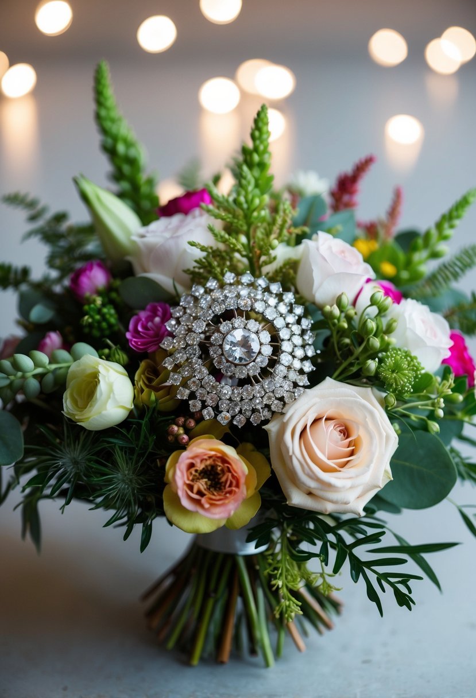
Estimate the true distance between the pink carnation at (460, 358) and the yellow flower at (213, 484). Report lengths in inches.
6.8
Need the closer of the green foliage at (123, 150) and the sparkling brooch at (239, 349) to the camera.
sparkling brooch
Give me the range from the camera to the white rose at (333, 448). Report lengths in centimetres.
47.1
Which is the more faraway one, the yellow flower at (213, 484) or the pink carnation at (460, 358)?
pink carnation
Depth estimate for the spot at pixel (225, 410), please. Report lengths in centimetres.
48.5
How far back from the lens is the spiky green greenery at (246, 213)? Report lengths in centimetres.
52.7
